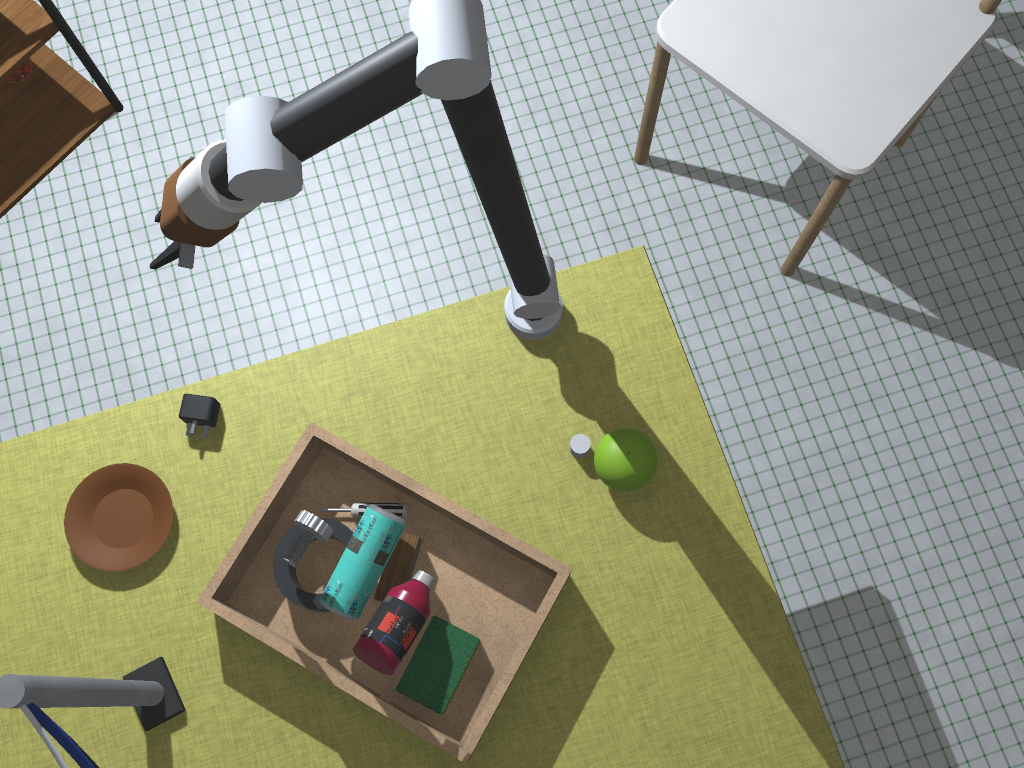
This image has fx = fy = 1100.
<question>Next: depth of the surface at (499, 278) minus depth of the plate at (118, 517).</question>
<answer>~0.77 metres</answer>
<question>Between the plate at (118, 517) and the can at (362, 562), what's the distance?</question>
<answer>~0.36 metres</answer>
<question>Estimate the camera's range to the can at (362, 562).</question>
<answer>~1.32 metres</answer>
<question>Could you tell me how far apart the block at (399, 565) and the cap at (579, 445) really are?</question>
<answer>~0.28 metres</answer>
<question>Depth estimate for the block at (399, 565), please.</question>
<answer>~1.38 metres</answer>
<question>How far is the cap at (579, 445) from where the picture was taken?</question>
<answer>~1.44 metres</answer>
<question>Is the surface at (753, 246) less than 4 metres from the camera? Reply YES or NO.</question>
<answer>YES</answer>
